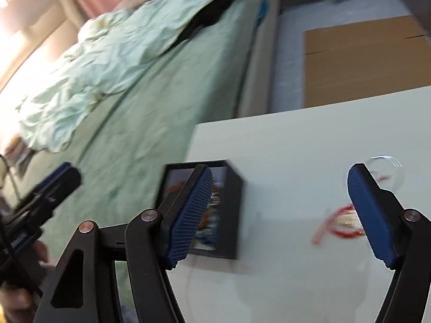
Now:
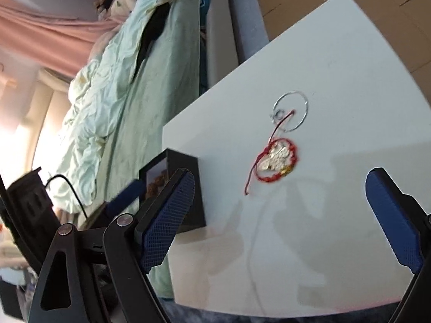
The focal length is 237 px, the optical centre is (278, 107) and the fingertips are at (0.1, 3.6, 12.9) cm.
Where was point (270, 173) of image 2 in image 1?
[347, 229]
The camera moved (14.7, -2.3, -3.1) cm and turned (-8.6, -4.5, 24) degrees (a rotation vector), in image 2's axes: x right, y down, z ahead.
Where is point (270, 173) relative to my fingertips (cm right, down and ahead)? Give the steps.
Same point in image 1: (347, 229)
Lens distortion: too large to triangulate
Depth ≈ 27.2 cm
Right of the camera ≈ -1.0 cm
Down from the camera ≈ 7.8 cm
Offset = (right, down, depth) - fingertips = (-1.0, 7.8, 27.2) - (0.1, 3.6, 12.9) = (-1.1, 4.2, 14.3) cm
Is that point where the fingertips would close? no
